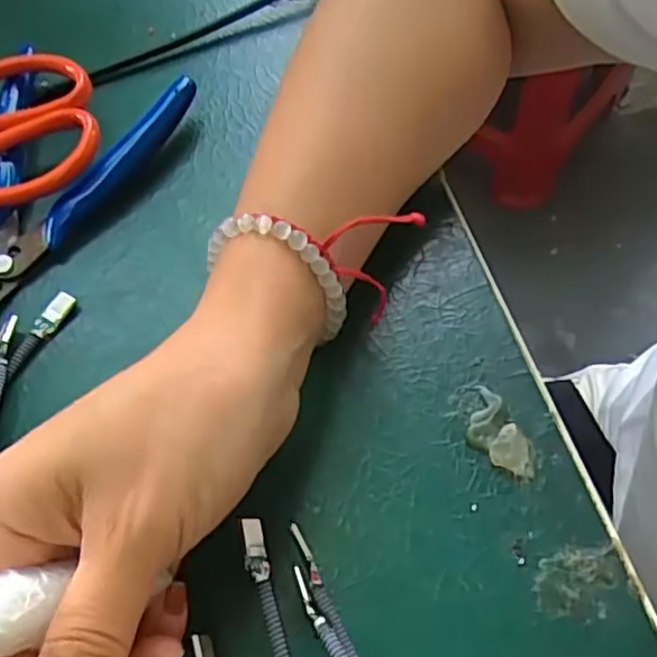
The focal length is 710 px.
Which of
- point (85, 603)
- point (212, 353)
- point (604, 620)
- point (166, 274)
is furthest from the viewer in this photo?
point (166, 274)

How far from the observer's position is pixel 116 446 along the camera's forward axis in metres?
0.168

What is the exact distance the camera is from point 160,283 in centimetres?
27.3

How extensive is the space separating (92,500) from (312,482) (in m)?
0.080

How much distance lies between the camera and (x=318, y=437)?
236 millimetres

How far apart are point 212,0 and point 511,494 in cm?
27.8

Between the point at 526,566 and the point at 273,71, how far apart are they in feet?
0.773

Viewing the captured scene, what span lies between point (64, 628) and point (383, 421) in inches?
4.69

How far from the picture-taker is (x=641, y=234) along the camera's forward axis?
117.1 centimetres

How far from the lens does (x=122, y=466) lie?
167 millimetres

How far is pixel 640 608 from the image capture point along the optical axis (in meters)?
0.212

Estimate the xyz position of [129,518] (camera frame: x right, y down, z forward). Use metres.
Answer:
(-0.046, 0.044, 0.164)

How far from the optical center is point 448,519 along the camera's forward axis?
0.226 metres

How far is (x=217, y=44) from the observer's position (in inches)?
13.51

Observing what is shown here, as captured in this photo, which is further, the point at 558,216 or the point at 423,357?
the point at 558,216

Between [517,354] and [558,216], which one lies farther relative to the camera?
[558,216]

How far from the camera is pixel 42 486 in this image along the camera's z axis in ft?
0.550

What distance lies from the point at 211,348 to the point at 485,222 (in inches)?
40.82

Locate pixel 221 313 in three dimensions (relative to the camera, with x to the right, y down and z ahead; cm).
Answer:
(-2.9, -0.4, 19.4)

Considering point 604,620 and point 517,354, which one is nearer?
point 604,620

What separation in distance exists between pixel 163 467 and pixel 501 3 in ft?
0.733

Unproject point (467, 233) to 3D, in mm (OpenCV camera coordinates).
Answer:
(54, -37, 279)

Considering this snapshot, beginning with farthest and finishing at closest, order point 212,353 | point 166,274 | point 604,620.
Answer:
point 166,274 > point 604,620 > point 212,353
